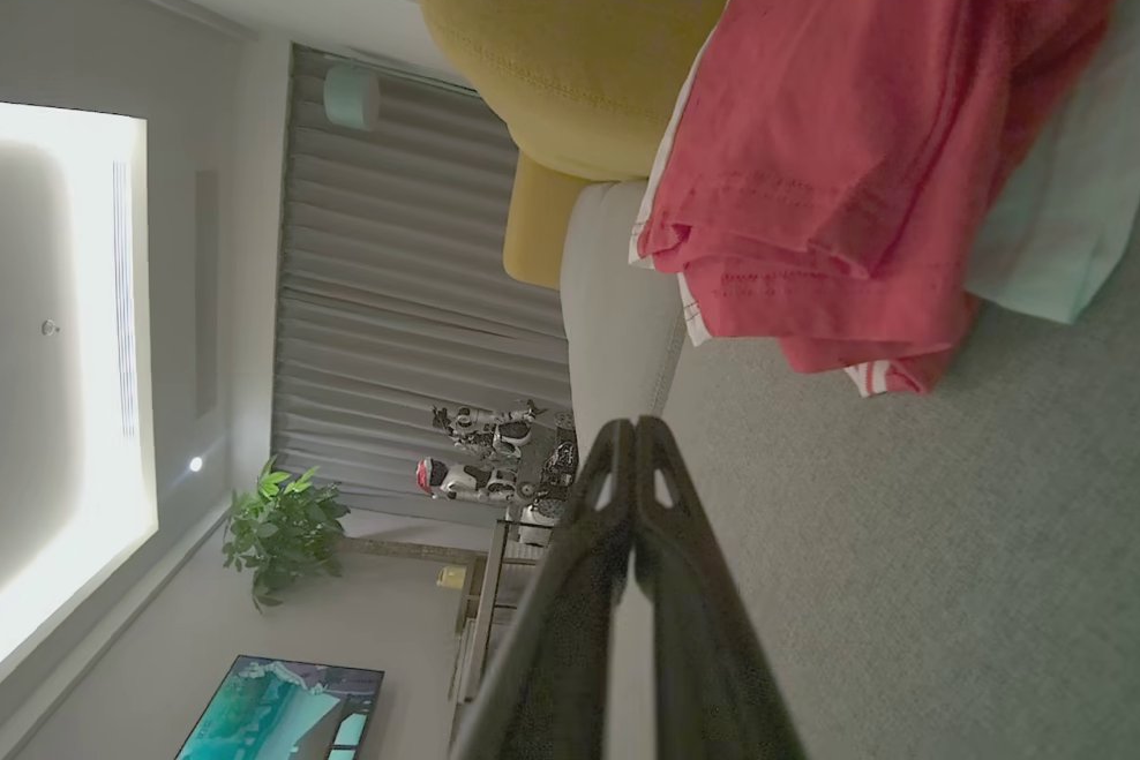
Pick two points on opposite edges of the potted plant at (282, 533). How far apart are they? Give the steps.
True size ≈ 72.4 cm
Opposite edges: (236, 569), (338, 491)
Size in the image = sqrt((338 - 236)^2 + (569 - 491)^2) = 128 px
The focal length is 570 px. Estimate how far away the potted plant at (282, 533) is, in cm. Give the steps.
Distance from the camera = focal length * true size / size in the image = 570 * 72.4 / 128 = 322.4 cm
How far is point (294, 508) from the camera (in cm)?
335.3
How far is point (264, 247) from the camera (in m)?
3.531
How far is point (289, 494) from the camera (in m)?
3.393
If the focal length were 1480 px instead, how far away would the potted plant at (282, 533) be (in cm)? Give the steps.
Distance from the camera = focal length * true size / size in the image = 1480 * 72.4 / 128 = 837.1 cm
